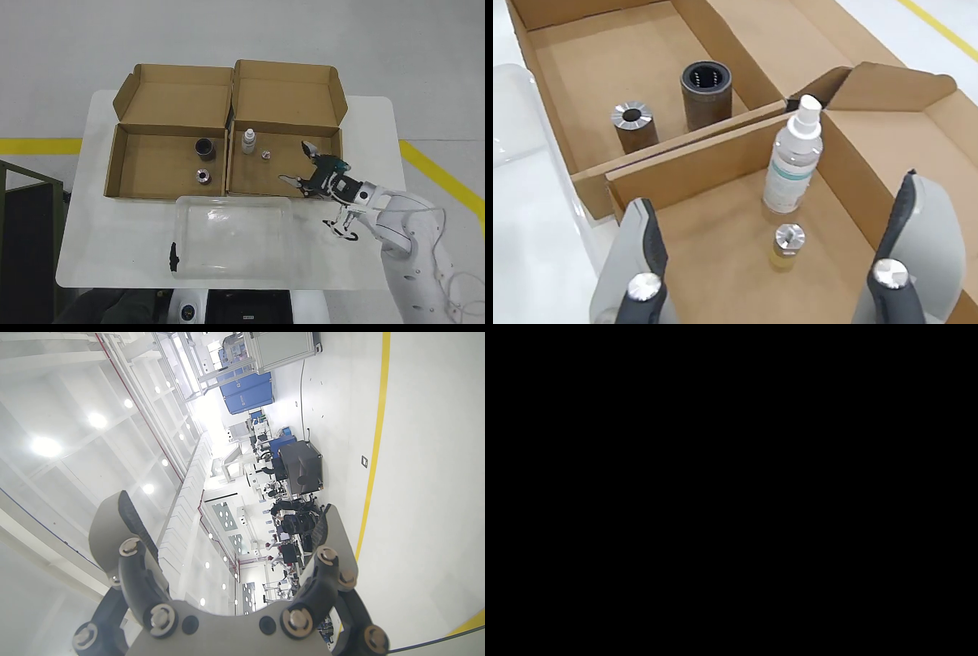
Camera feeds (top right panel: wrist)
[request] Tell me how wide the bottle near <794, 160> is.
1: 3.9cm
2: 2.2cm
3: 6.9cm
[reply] 1
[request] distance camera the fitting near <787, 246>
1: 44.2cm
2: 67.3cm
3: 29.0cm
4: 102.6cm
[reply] 3
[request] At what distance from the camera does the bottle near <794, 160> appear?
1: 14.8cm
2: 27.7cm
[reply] 2
